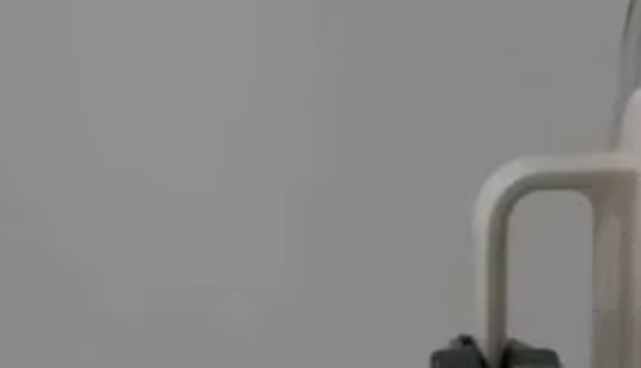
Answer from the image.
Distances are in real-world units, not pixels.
(1) How far is pixel <329, 79> located from pixel <549, 258>?
Solution: 203 mm
(2) How far away does pixel <91, 77> sit from the point where this was shot?
Solution: 569 mm
(3) Report the depth value at pixel <329, 79>.
Solution: 537 mm
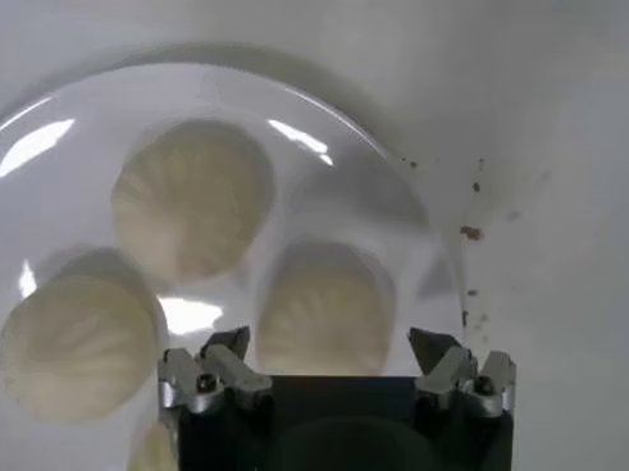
(4) How far is pixel <550, 382> located from pixel <151, 306>?
Solution: 258 mm
(5) How far away does pixel <433, 91> sit from the point where this was shot?
Solution: 260 mm
(6) Report the depth value at pixel <621, 175>.
Solution: 273 mm
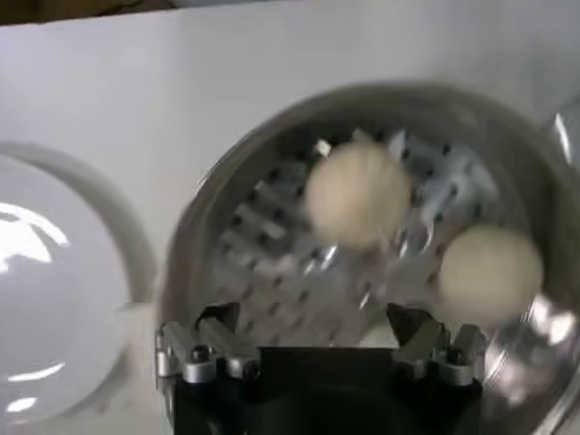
(7) How far is pixel <383, 21> located from pixel <84, 410>?
Solution: 586 mm
(8) How far away does pixel <515, 26> sit from the point where this was shot?
Solution: 425 mm
(9) Report the depth value at pixel <82, 263>.
Solution: 440 mm
